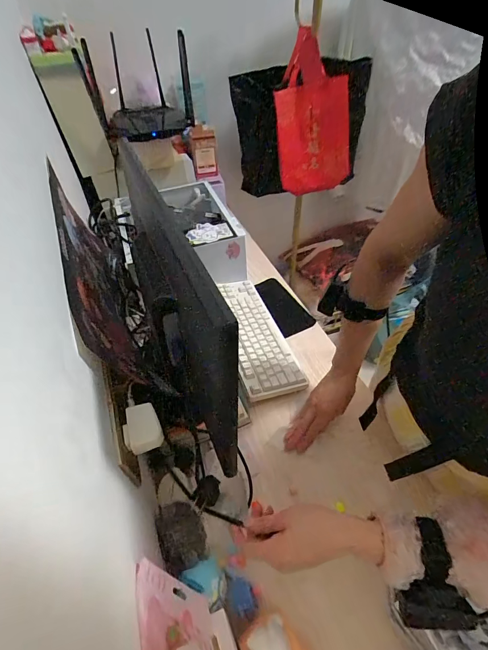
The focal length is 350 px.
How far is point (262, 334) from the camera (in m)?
0.791
